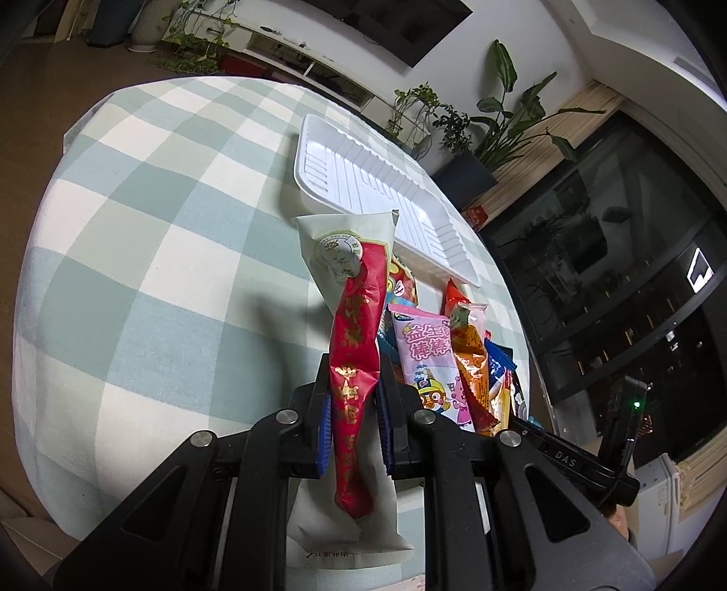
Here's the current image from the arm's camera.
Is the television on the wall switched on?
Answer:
No, its screen is dark.
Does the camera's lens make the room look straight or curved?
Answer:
Curved, with wide-angle distortion.
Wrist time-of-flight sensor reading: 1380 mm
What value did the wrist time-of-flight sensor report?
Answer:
The wrist time-of-flight sensor reported 1380 mm.
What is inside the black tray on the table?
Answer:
The tray is white, and it looks empty.
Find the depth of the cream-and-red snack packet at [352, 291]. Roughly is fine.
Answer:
Approx. 10 cm
